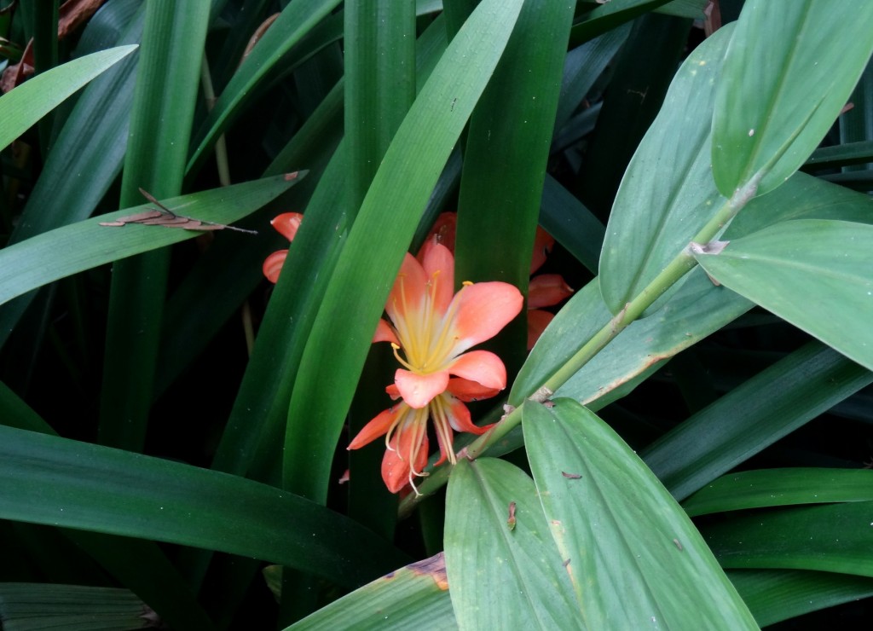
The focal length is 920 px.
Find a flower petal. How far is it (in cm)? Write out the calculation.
Location: (483, 311)
Endpoints: (453, 349), (511, 286)
Size in pixels = √((511 - 453)² + (349 - 286)²) = 86 px
Real size ≈ 4.3 cm
Distance = focal length × real size / size in pixels = 920 × 4.3 / 86 = 46.0 cm
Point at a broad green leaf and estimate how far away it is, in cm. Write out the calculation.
Location: (665, 181)
Endpoints: (618, 311), (728, 26)
Size in pixels = √((728 - 618)² + (311 - 26)²) = 305 px
Real size ≈ 14.8 cm
Distance = focal length × real size / size in pixels = 920 × 14.8 / 305 = 44.6 cm
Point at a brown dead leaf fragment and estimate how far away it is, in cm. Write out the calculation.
Location: (170, 220)
Endpoints: (101, 222), (257, 230)
Size in pixels = √((257 - 101)² + (230 - 222)²) = 156 px
Real size ≈ 8.5 cm
Distance = focal length × real size / size in pixels = 920 × 8.5 / 156 = 50.1 cm
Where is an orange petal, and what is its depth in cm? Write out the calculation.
Location: (407, 291)
Endpoints: (396, 325), (414, 257)
Size in pixels = √((414 - 396)² + (325 - 257)²) = 70 px
Real size ≈ 3.7 cm
Distance = focal length × real size / size in pixels = 920 × 3.7 / 70 = 48.6 cm
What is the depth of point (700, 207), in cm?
43.6
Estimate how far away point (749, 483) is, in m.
0.504
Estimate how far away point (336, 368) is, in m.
0.462
